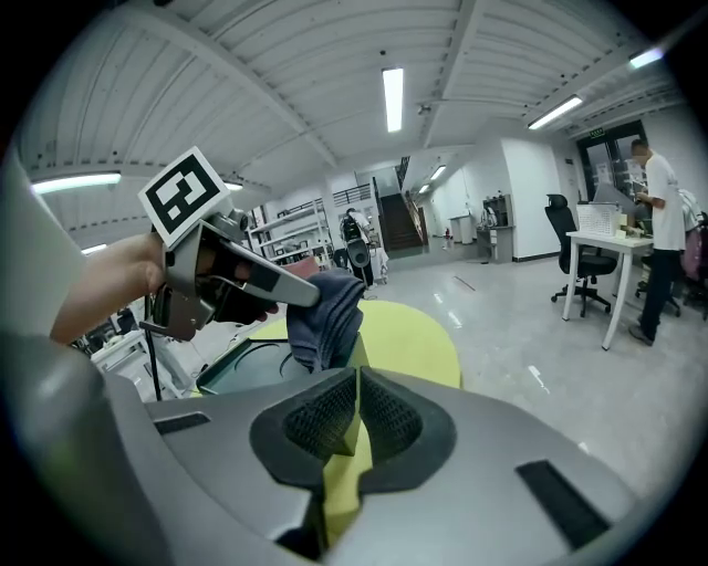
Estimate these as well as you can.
Which is nearer in depth, point (321,310) or point (457,239)?
A) point (457,239)
B) point (321,310)
B

Along the viewing direction, how far away is point (410,362)?
A) 50 cm
B) 28 cm
C) 15 cm
D) 89 cm
B

Give the depth of point (372,265) relative to the camera.
A) 187 cm
B) 113 cm
C) 68 cm
D) 308 cm
D

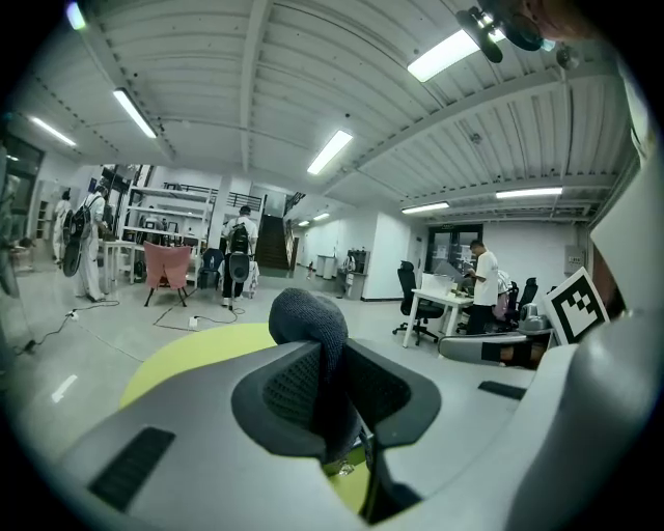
Which is nearer in depth, point (248,161) or point (424,228)?
A) point (248,161)
B) point (424,228)
A

Along the viewing direction, how far away is point (227,275)?
A) 347 cm
B) 155 cm
C) 232 cm
C

Give the depth of point (454,172) relative to the camera.
A) 231 cm
B) 155 cm
C) 343 cm
D) 510 cm
A

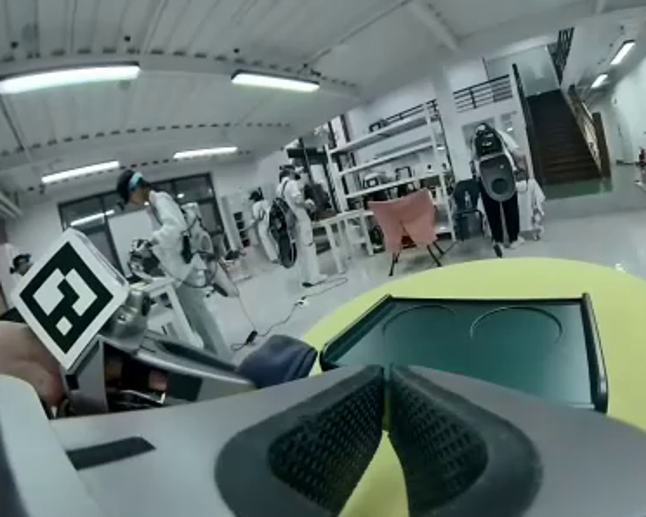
Which is nearer in depth, point (473,13) or point (230,124)?
A) point (230,124)
B) point (473,13)
B

Along the viewing direction, how far away is point (579,255)?
A) 114 cm
B) 162 cm
B

Give the depth of point (197,198) relative to the camera.
A) 292 cm
B) 821 cm
C) 413 cm
D) 582 cm
D

